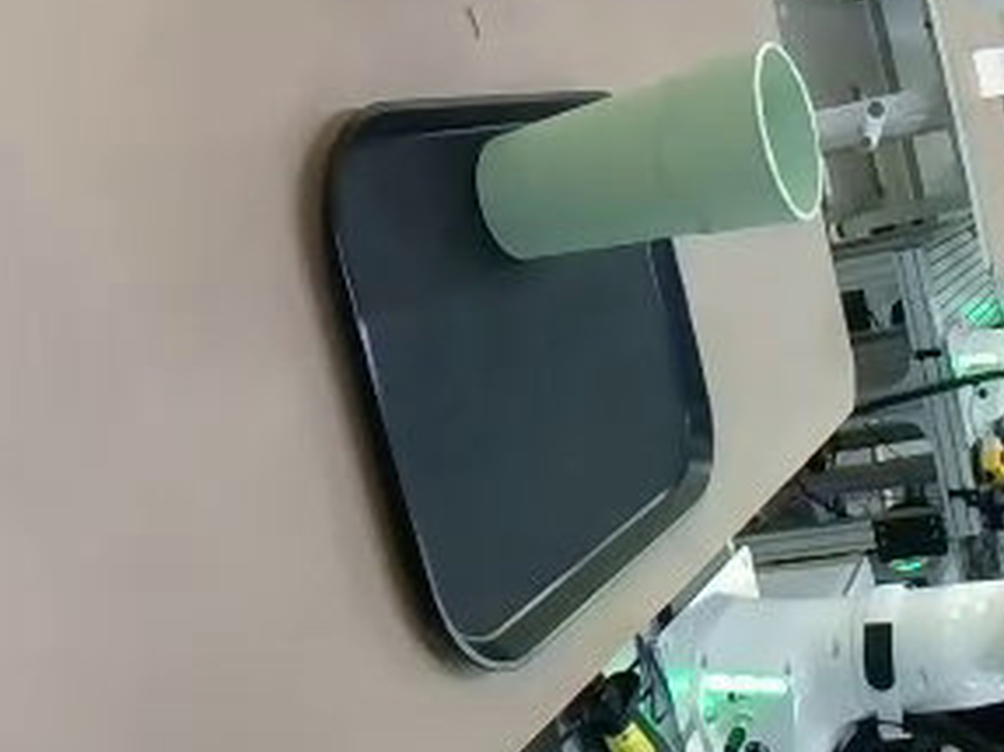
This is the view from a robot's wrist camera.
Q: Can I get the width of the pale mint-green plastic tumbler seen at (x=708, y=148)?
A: 2.7 in
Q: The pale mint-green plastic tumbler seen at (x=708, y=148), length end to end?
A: 6.8 in
